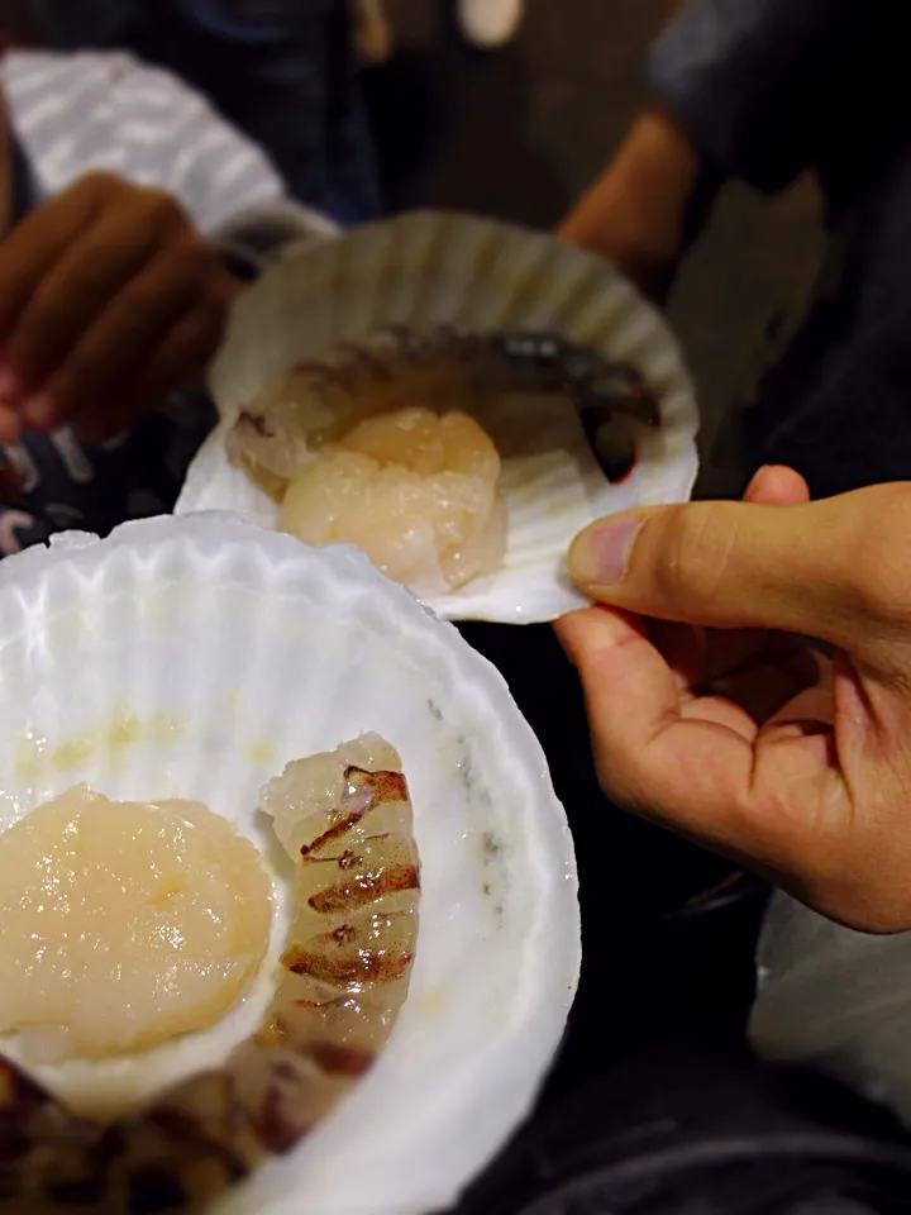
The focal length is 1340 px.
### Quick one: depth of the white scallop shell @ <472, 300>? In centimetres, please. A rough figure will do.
~33 cm

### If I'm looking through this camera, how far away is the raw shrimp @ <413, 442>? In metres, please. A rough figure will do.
~0.29 m

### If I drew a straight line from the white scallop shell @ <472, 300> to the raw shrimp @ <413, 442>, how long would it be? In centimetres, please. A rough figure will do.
~5 cm

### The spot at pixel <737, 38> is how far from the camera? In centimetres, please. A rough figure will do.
~31 cm

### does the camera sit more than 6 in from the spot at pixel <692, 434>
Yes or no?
yes

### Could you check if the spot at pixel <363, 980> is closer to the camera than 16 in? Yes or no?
yes

